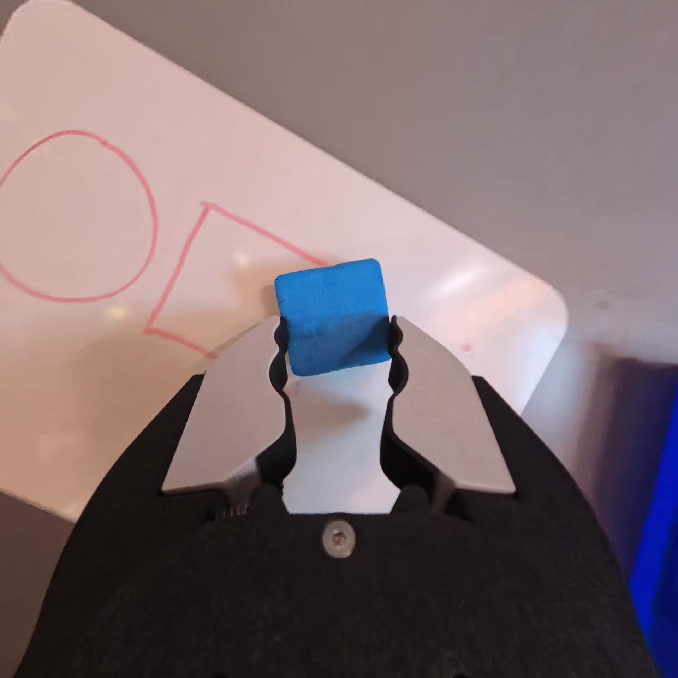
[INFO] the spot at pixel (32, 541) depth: 15 centimetres.
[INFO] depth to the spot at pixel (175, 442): 7 centimetres.
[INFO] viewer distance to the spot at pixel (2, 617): 15 centimetres.
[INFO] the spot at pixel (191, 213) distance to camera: 15 centimetres.
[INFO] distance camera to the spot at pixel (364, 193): 15 centimetres.
